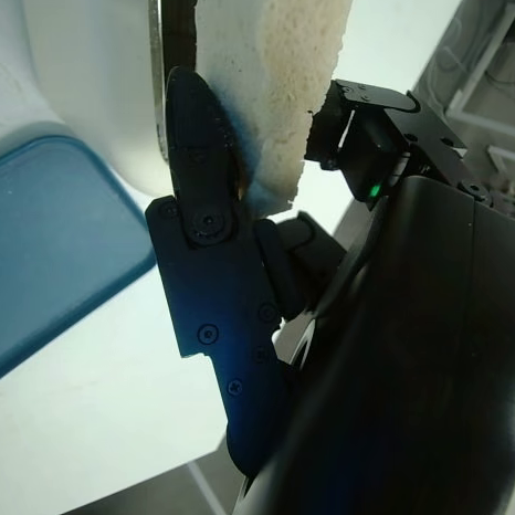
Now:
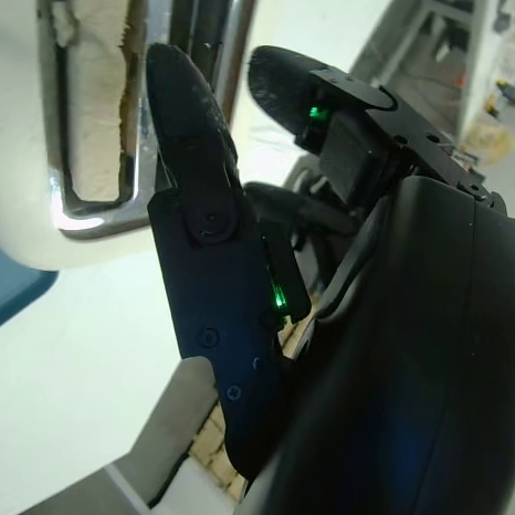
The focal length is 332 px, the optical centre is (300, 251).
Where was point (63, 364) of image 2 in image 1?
[162, 344]
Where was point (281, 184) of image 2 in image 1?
hidden
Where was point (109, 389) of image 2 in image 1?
[200, 378]
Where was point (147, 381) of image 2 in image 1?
hidden
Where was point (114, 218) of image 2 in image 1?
hidden
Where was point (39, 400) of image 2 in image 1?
[141, 376]
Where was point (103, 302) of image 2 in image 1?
hidden
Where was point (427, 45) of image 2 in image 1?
out of view
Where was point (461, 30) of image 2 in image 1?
out of view
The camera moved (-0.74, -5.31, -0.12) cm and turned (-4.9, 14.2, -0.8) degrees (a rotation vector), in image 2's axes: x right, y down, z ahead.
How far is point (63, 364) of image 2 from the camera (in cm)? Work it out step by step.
In image 1: (162, 344)
Lens distortion: small
Corrected for the turn = (162, 344) rotated by (4.9, -14.2, 0.8) degrees = (55, 323)
Parallax in y = 323 - 364 = -41 px
Pixels from centre = 323 - 251 = 72 px
Depth = (focal length · move down - pixels from centre · move ahead) / parallax = (332 · (-5.31) - 72 · (-0.12)) / (-41) = (-1762.92 - (-8.64)) / (-41) = -1754.28 / (-41) = 42.8 cm
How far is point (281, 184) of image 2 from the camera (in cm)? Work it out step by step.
In image 1: hidden, so can't triangulate
Depth by eye ≈ 61.2 cm
